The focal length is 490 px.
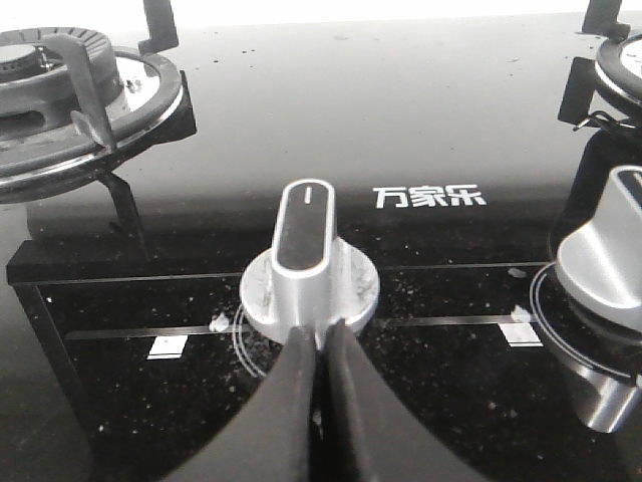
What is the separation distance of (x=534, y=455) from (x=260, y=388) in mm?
82

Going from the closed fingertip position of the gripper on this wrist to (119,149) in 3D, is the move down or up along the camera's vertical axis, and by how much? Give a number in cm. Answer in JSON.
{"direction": "up", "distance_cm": 7.2}

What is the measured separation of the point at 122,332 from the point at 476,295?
4.82 inches

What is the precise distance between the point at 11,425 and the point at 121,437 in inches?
1.33

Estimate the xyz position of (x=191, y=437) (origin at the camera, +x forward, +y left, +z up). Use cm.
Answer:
(13.5, 3.5, -5.8)

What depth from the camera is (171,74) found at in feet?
1.102

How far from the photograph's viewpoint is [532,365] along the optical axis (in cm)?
14.7

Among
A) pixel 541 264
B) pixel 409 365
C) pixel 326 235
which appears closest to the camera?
pixel 326 235

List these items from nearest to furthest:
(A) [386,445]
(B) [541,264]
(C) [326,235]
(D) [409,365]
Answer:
1. (A) [386,445]
2. (C) [326,235]
3. (D) [409,365]
4. (B) [541,264]

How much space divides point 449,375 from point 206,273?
96 mm

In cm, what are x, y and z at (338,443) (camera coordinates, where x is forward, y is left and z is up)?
(8.5, -0.3, -3.8)

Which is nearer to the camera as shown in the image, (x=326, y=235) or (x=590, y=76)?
(x=326, y=235)

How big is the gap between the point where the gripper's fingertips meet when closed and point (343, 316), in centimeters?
1.9

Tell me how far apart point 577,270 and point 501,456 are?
2.30 inches

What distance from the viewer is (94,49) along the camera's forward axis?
0.993ft

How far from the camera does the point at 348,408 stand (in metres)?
0.079

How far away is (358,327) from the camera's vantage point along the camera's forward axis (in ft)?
0.456

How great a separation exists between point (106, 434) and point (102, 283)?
0.222 ft

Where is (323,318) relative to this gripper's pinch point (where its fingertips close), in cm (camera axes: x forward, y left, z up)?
(0.8, -0.1, 0.8)

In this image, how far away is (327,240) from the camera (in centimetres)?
12.5

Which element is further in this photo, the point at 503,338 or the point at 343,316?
the point at 503,338

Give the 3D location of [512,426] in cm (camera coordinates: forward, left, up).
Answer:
(13.2, -5.0, -5.4)

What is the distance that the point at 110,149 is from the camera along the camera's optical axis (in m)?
0.263

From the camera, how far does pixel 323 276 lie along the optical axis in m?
0.119

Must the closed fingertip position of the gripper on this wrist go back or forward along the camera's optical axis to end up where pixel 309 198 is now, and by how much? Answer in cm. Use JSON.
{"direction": "forward", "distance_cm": 2.2}

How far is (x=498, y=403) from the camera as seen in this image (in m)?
0.137

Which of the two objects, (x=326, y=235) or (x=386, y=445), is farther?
(x=326, y=235)
